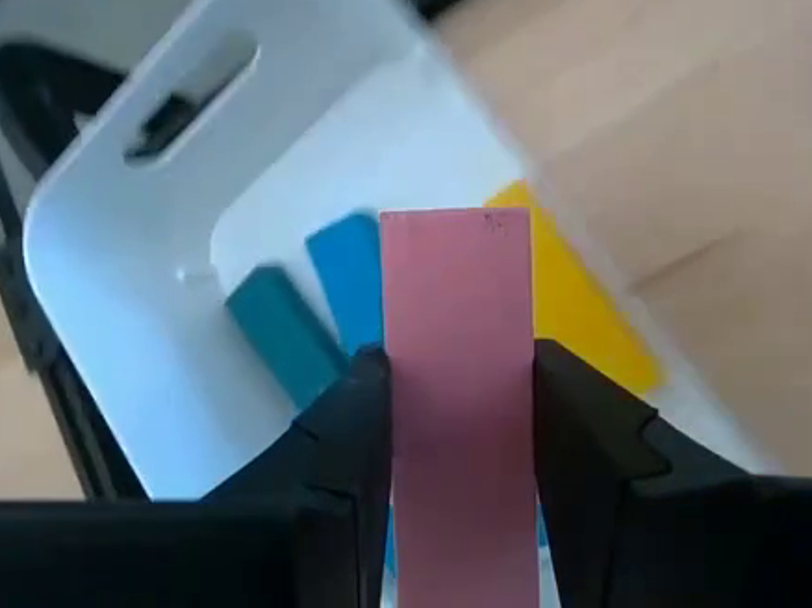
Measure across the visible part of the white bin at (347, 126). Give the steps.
True size ≈ 16.4 cm
Edge pixels: (82, 375), (422, 25)
Size in the image = √((422 − 82)² + (375 − 25)²) = 488 px
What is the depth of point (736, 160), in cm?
18.4
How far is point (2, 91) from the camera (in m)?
0.239
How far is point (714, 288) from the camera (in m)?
0.188
